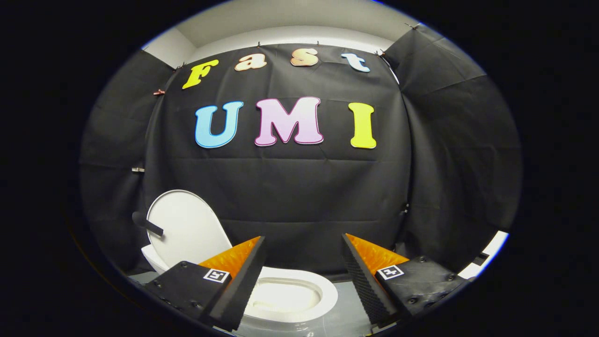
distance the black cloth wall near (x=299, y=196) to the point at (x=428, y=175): 72.5 centimeters.
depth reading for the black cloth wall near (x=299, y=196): 74.2 centimeters.
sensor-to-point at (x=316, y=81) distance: 74.5 centimeters.
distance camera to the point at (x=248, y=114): 72.7 centimeters.
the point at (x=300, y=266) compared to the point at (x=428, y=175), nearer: The point at (x=428, y=175).
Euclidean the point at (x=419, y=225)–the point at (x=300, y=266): 75.3 centimeters.
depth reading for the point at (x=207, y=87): 70.7 centimeters.
